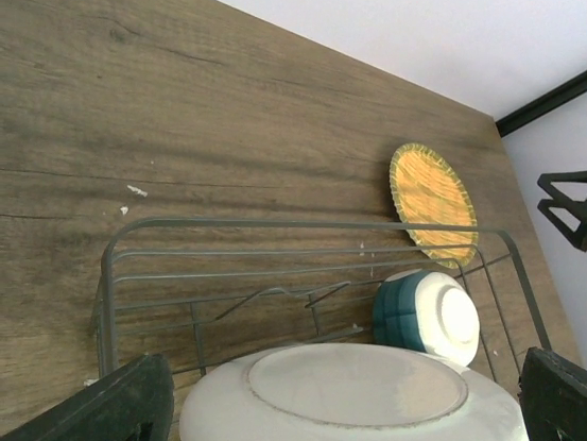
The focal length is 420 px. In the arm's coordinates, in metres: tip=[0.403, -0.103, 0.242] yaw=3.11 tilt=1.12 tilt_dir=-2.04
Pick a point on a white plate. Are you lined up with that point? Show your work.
White plate: at (316, 408)
Going straight down, the gripper lands at: (97, 430)
Offset right in the picture ≈ 0.071 m
Offset up in the picture ≈ 0.007 m
Picture right, in the arm's axes = (cos(yaw), sin(yaw)) = (cos(3.11), sin(3.11)) = (-1.000, 0.032)
Picture up, in the arm's axes = (-sin(yaw), cos(yaw)) = (-0.032, -1.000)
Move = offset right · picture right + offset up · picture up = 0.071 · (-1.000, 0.032) + 0.007 · (-0.032, -1.000) = (-0.071, -0.005) m
Target = tip + move = (0.403, -0.103) + (-0.071, -0.005) = (0.332, -0.108) m
Distance to move = √((-0.071)² + (-0.005)²) = 0.071 m
Lined up (within 0.02 m)? 0.071 ≥ 0.02, so no
